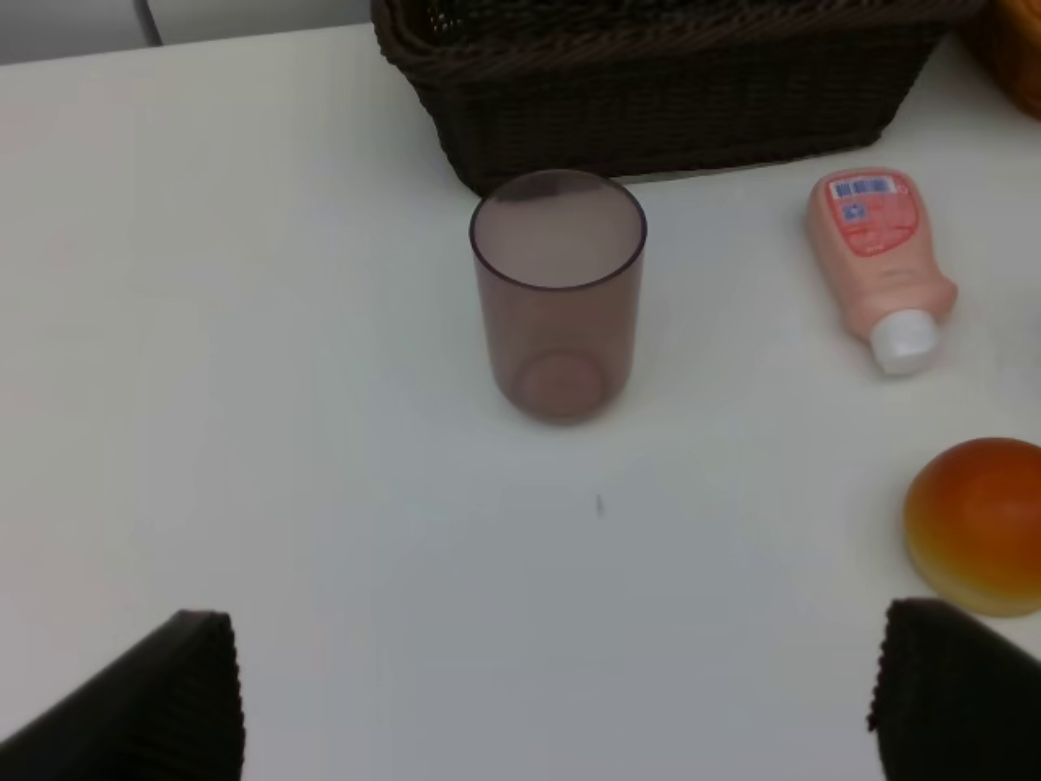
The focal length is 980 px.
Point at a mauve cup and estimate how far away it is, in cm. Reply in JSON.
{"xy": [558, 295], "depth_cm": 35.8}
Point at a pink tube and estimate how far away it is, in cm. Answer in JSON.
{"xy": [879, 261], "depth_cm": 44.4}
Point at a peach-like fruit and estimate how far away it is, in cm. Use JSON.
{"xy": [978, 523], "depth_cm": 35.0}
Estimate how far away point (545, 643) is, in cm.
37.4
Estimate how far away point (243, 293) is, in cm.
48.9
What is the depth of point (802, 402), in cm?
44.0
